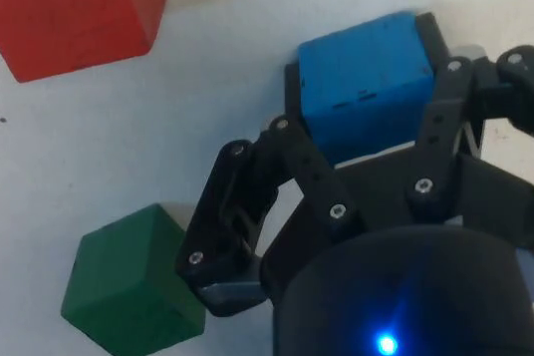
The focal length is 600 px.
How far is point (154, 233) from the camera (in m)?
0.30
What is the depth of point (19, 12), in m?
0.19
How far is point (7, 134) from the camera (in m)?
0.28
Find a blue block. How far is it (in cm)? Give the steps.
Position in the image: (366, 86)
Edges: (300, 110), (432, 67)
Size in the image = √((432 − 300)² + (110 − 67)²) = 139 px
Physical size ≈ 4.9 cm
Distance from the camera = focal length × physical size / size in the image = 600 × 4.9 / 139 = 21.2 cm
